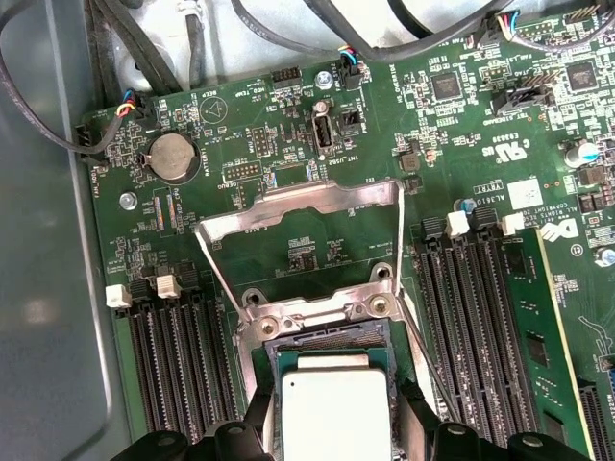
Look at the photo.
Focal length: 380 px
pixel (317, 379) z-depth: 14.8cm
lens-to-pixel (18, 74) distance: 13.9cm
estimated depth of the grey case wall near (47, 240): 13.8cm
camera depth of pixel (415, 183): 16.1cm
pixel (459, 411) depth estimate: 15.4cm
